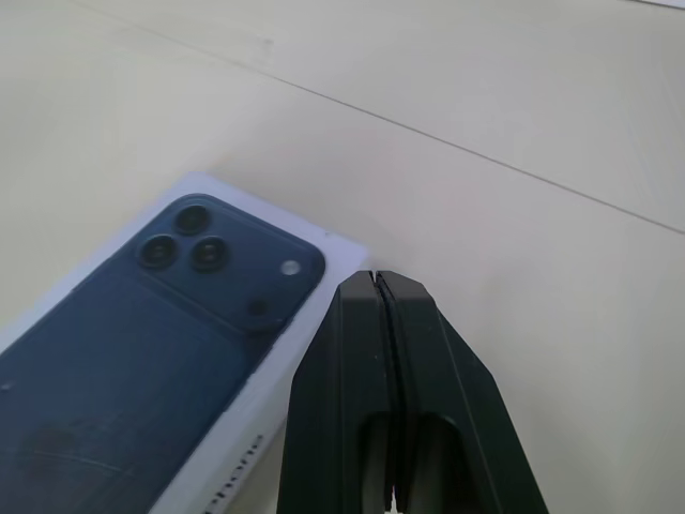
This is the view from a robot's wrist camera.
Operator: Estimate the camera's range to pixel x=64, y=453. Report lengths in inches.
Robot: 4.4 in.
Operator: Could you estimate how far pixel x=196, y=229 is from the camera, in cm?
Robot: 15.6 cm.
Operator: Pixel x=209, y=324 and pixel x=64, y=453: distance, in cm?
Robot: 5.0 cm.
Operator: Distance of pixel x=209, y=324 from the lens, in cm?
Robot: 13.2 cm.
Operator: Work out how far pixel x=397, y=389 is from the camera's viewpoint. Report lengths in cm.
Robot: 6.2 cm.
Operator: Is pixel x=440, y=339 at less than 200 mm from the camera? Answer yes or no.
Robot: Yes.
